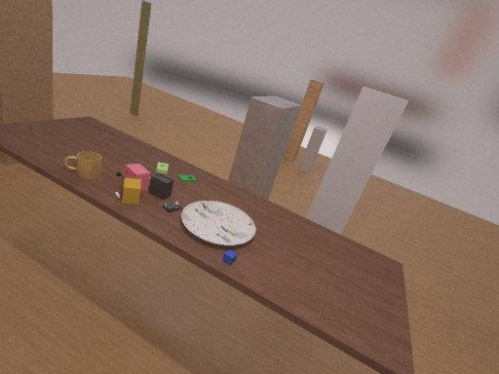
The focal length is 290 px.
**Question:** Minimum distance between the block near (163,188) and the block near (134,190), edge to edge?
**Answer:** 0.038 m

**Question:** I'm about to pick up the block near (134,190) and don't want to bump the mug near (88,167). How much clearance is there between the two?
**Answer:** 0.139 m

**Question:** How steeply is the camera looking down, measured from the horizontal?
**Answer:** 24°

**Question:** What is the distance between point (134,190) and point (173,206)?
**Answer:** 0.152 m

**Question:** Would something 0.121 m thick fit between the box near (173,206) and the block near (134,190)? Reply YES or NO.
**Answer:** NO

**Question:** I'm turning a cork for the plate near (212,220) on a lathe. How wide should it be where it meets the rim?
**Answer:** 0.274 m

